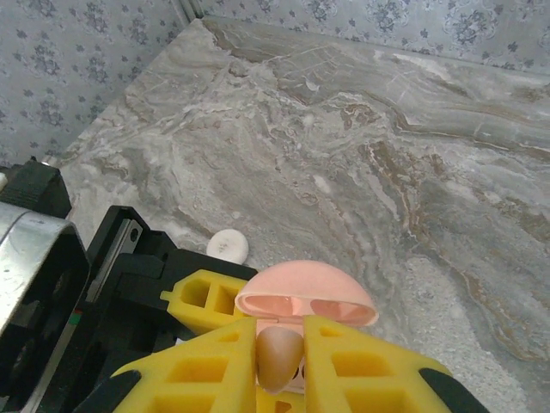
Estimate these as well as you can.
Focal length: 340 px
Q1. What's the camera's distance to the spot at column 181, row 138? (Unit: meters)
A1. 0.519 m.

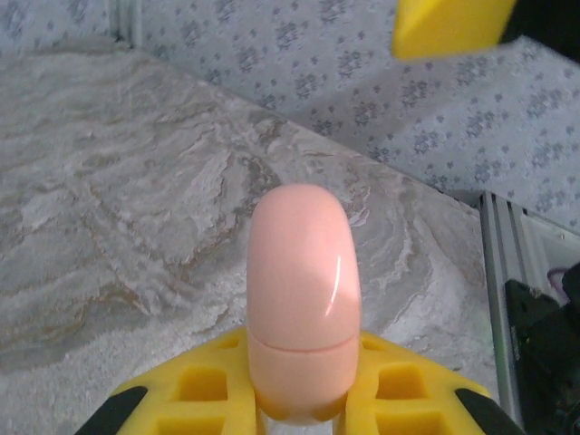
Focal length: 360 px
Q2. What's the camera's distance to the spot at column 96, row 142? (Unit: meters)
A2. 0.416 m.

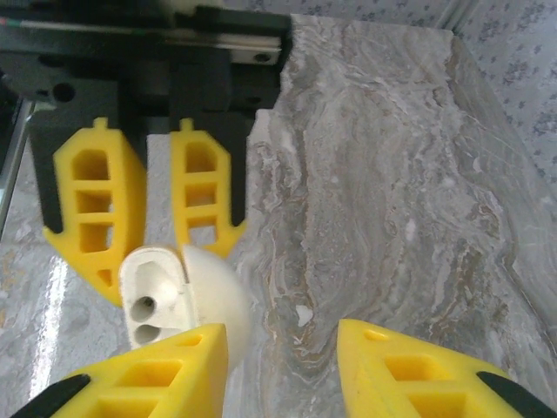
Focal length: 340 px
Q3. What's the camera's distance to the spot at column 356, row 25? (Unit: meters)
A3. 0.629 m.

